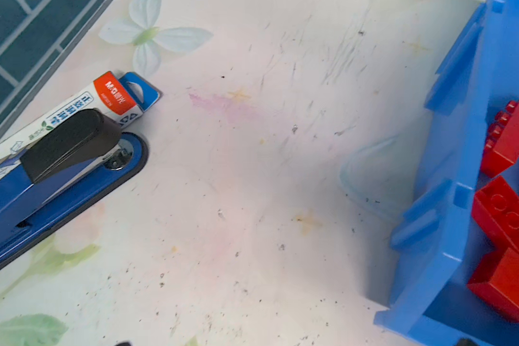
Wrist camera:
The dark blue stapler near (78, 163) appears at a camera distance of 25 centimeters.
With respect to the gripper tips, the lateral displacement of the dark blue stapler near (78, 163) is 16 centimeters to the left.
